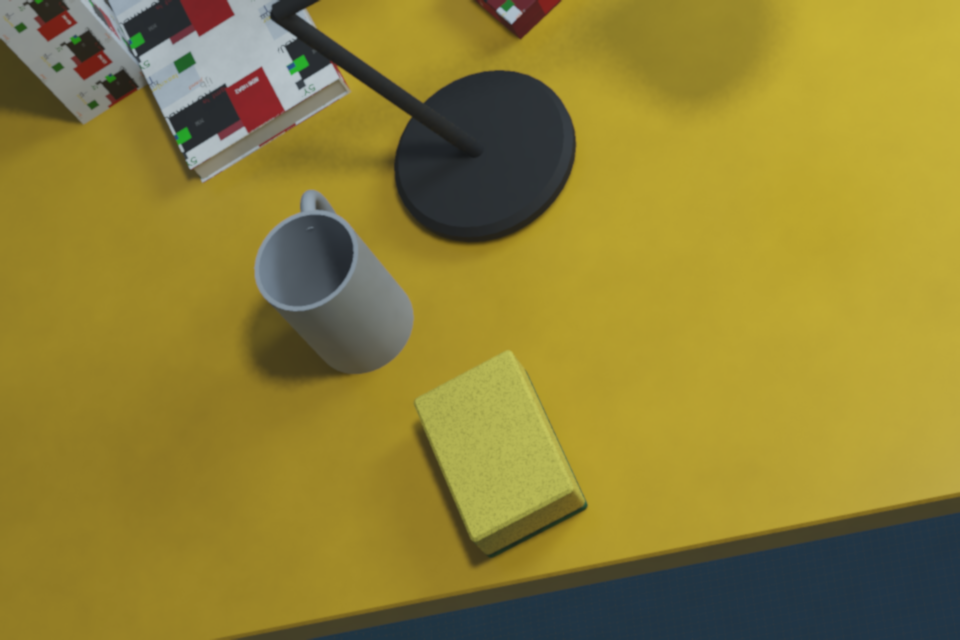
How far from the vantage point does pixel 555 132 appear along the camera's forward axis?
5.237ft

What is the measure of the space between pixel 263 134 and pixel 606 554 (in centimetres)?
42.1

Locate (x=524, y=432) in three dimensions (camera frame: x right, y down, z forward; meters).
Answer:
(0.028, 0.071, 1.490)

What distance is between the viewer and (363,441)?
156.5 centimetres

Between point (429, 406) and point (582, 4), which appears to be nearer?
point (429, 406)

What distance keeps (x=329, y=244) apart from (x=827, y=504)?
37.4cm

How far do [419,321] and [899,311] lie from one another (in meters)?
0.32

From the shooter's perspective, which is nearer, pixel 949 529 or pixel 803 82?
pixel 803 82

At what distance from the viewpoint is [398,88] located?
1.53 metres

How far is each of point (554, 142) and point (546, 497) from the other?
26.3 centimetres

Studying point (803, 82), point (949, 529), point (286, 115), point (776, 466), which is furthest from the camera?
point (949, 529)

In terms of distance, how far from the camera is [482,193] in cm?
159.5

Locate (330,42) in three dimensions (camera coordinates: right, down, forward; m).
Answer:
(-0.093, -0.173, 1.475)

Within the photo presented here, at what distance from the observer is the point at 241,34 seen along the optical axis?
1.72 metres

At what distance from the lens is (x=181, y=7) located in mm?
1744

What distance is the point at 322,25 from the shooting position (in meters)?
1.72

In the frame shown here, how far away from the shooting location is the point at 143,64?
5.685 ft
